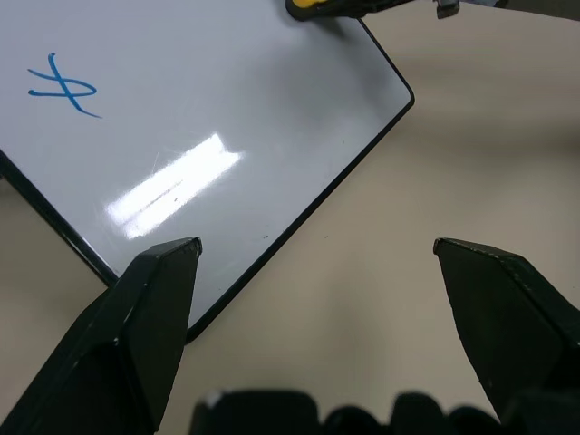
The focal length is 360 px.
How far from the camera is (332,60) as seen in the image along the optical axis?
10.10 inches

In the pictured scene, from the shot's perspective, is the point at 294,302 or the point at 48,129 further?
the point at 294,302

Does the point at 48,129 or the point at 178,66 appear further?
the point at 178,66

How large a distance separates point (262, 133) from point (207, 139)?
3.4cm

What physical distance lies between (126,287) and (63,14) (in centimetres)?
15.8

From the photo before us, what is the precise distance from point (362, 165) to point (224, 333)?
0.150m

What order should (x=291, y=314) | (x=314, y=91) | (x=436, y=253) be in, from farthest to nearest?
1. (x=314, y=91)
2. (x=291, y=314)
3. (x=436, y=253)

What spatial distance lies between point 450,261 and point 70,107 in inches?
6.24

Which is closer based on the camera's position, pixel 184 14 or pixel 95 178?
pixel 95 178

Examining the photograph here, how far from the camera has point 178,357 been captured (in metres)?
0.084

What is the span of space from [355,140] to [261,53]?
0.271 feet

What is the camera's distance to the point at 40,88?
0.480 ft

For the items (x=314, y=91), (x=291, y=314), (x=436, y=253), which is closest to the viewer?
(x=436, y=253)

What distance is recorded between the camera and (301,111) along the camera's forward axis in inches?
8.83

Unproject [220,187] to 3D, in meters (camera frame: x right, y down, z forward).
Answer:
(-0.035, -0.016, 0.178)

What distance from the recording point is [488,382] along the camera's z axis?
7.6cm

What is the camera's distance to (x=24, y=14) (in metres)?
0.151

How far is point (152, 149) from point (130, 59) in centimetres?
4.8

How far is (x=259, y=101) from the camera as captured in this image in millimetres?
208

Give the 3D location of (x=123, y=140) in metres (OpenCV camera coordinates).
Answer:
(-0.074, -0.035, 0.159)

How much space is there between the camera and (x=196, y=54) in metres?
0.193

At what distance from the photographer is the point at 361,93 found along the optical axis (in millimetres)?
263

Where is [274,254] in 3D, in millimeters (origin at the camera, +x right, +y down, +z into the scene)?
(-8, 17, 183)
